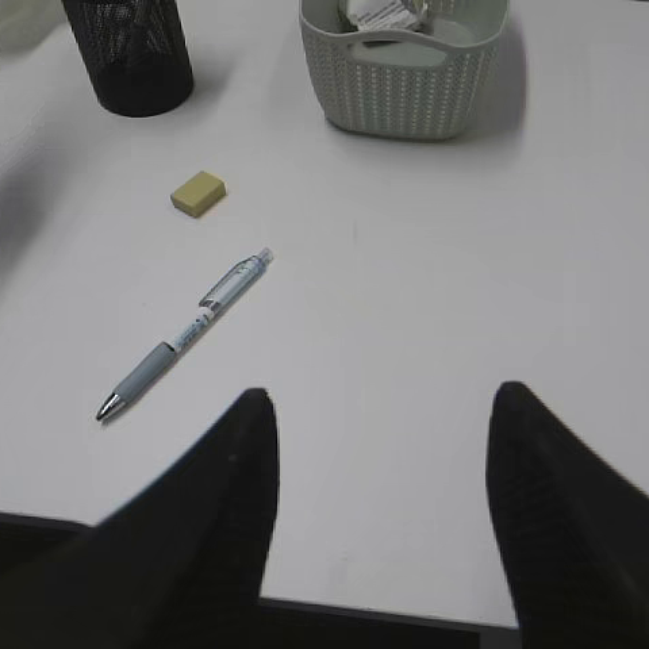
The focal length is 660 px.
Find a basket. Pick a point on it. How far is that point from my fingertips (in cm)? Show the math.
Where the fingertips would meet: at (387, 438), depth ≈ 12.1 cm
Basket: at (395, 81), depth ≈ 46.3 cm
Forward = object depth - fingertip depth = 46.3 - 12.1 = 34.2 cm
Right of the fingertips ≈ 0.2 cm
Down from the fingertips ≈ -17.7 cm
Total distance = sqrt(forward^2 + right^2 + down^2) = sqrt(34.2^2 + 0.2^2 + (-17.7)^2) = 38.5 cm
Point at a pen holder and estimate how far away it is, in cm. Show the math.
Location: (130, 39)
Edge pixels: (85, 63), (184, 38)
Size in pixels = sqrt((184 - 85)^2 + (63 - 38)^2) = 102 px
Real size ≈ 7.5 cm
Distance = focal length * real size / size in pixels = 660 * 7.5 / 102 = 48.5 cm
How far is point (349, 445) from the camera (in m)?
0.36
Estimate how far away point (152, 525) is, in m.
0.08
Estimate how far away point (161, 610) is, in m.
0.06
